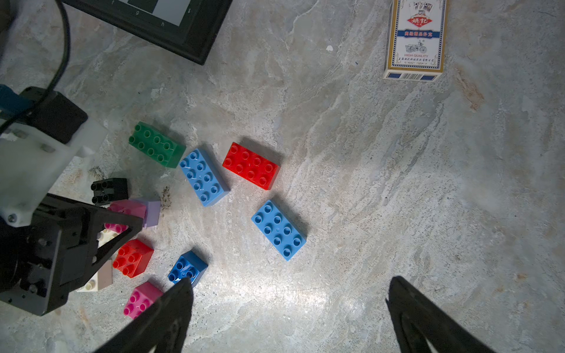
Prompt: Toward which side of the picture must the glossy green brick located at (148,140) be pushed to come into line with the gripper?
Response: right

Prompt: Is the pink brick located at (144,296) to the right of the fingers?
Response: No

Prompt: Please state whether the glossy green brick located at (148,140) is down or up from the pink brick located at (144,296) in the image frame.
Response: up

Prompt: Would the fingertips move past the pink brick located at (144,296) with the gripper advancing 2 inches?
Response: No

